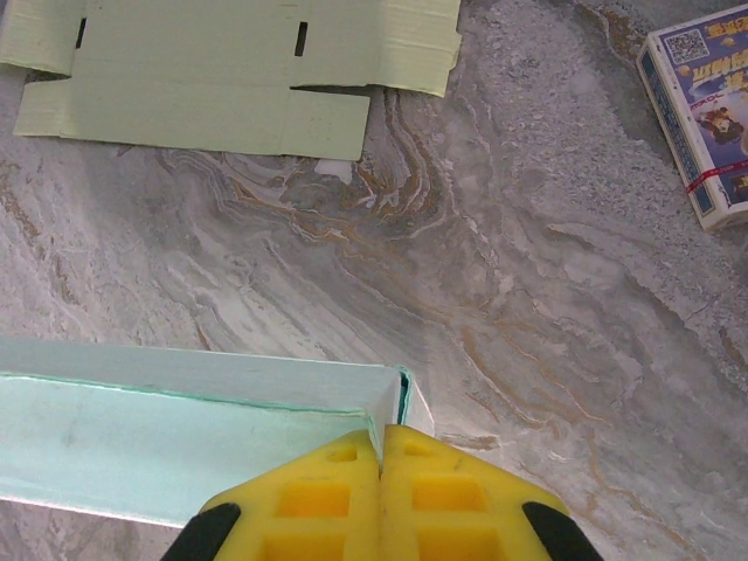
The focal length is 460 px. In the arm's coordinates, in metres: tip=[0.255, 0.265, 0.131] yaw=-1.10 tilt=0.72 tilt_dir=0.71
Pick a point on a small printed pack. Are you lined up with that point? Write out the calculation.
Small printed pack: pixel (701, 117)
Where the gripper would land, going straight down: (434, 424)
Offset right in the image ≈ 0.119 m
Offset up in the image ≈ 0.120 m
Image right, in the arm's axes = (cos(yaw), sin(yaw)) = (cos(-1.10), sin(-1.10)) = (0.454, -0.891)
Image up, in the arm's axes = (-sin(yaw), cos(yaw)) = (0.891, 0.454)
Move = offset right · image right + offset up · image up = 0.119 · (0.454, -0.891) + 0.120 · (0.891, 0.454) = (0.161, -0.052) m
Target = tip + move = (0.255, 0.265) + (0.161, -0.052) = (0.416, 0.213) m
Distance to move = √(0.161² + (-0.052)²) = 0.169 m
Lined up (within 0.02 m)? 0.169 ≥ 0.02, so no
